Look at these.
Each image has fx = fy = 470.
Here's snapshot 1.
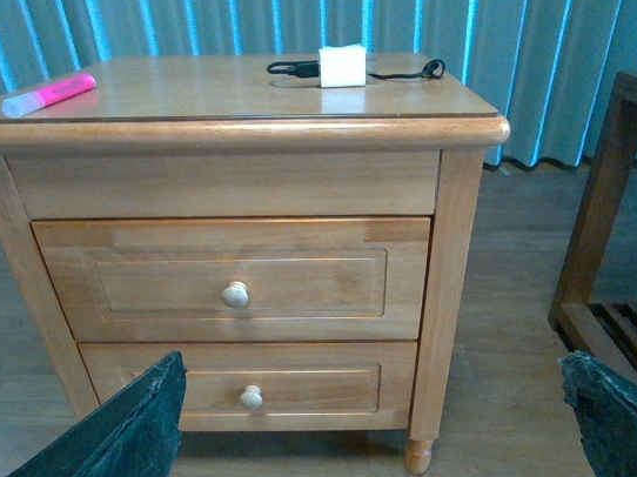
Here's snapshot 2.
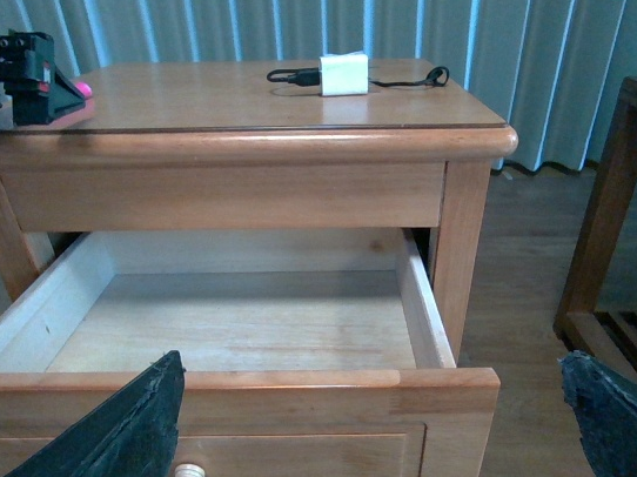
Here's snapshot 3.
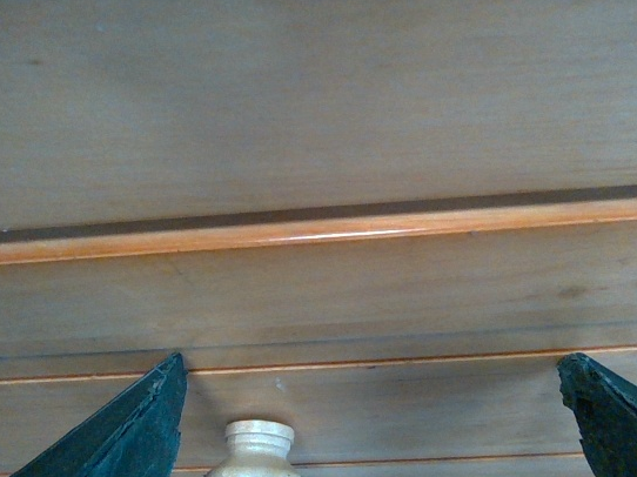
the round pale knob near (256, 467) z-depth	11 centimetres
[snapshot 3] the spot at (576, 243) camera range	7 centimetres
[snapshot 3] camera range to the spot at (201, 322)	9 centimetres
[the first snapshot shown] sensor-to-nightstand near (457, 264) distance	45 centimetres
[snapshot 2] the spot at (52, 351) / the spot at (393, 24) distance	138 centimetres
